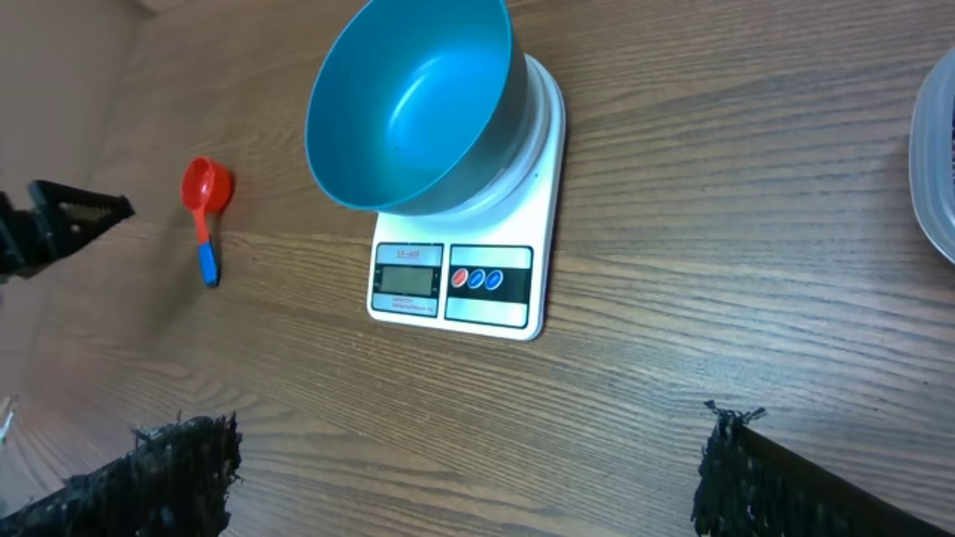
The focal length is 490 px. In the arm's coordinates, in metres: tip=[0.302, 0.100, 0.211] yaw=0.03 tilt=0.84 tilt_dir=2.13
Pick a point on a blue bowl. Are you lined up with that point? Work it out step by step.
Blue bowl: pixel (420, 106)
Going straight down, the gripper lands at: (661, 415)
Gap right in the picture ≈ -0.151 m
Gap up in the picture ≈ 0.230 m
Picture right, in the arm's axes = (cos(yaw), sin(yaw)) = (cos(0.03), sin(0.03)) = (1.000, 0.030)
Picture up, in the arm's axes = (-sin(yaw), cos(yaw)) = (-0.030, 1.000)
Move = gap right × picture right + gap up × picture up = -0.151 × (1.000, 0.030) + 0.230 × (-0.030, 1.000) = (-0.158, 0.225) m
Target = tip + move = (0.302, 0.100) + (-0.158, 0.225) = (0.144, 0.325) m
Length of the move = √((-0.158)² + 0.225²) = 0.275 m
Lined up (within 0.02 m)? 0.275 ≥ 0.02, so no
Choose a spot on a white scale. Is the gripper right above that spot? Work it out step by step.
White scale: pixel (463, 258)
Going straight down, the gripper lands at: (661, 415)
Gap right in the picture ≈ -0.123 m
Gap up in the picture ≈ 0.107 m
Picture right, in the arm's axes = (cos(yaw), sin(yaw)) = (cos(0.03), sin(0.03)) = (1.000, 0.030)
Picture up, in the arm's axes = (-sin(yaw), cos(yaw)) = (-0.030, 1.000)
Move = gap right × picture right + gap up × picture up = -0.123 × (1.000, 0.030) + 0.107 × (-0.030, 1.000) = (-0.126, 0.103) m
Target = tip + move = (0.302, 0.100) + (-0.126, 0.103) = (0.176, 0.203) m
Length of the move = √((-0.126)² + 0.103²) = 0.163 m
Lined up (within 0.02 m)? 0.163 ≥ 0.02, so no
